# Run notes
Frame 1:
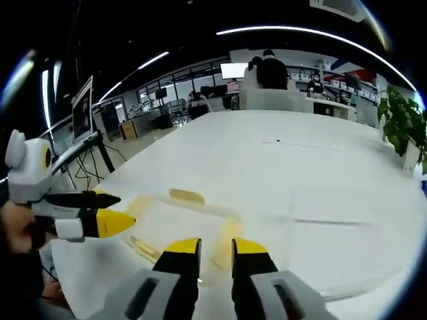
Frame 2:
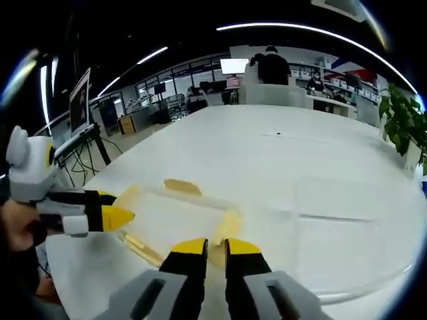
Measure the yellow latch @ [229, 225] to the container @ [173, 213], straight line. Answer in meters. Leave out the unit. 0.08
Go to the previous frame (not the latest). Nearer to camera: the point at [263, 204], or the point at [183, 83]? point at [263, 204]
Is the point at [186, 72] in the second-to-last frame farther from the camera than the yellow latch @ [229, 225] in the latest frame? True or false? true
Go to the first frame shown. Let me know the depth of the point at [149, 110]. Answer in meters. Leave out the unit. 4.11
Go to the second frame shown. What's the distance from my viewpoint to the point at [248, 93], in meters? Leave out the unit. 0.85
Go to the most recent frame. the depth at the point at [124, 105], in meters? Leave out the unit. 4.38
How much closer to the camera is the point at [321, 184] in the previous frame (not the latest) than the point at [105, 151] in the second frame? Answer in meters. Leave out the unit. 0.35
